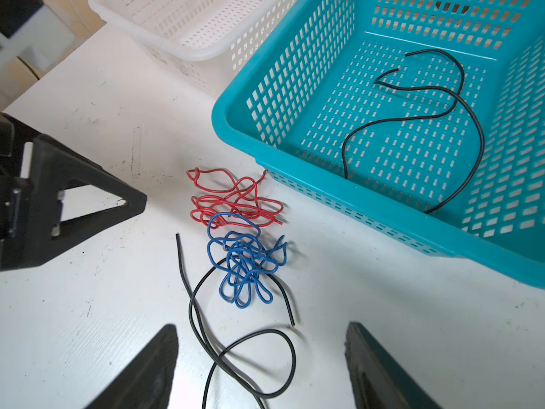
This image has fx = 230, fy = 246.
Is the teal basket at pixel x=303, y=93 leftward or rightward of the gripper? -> right
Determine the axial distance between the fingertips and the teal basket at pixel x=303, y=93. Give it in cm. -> ~26.4 cm
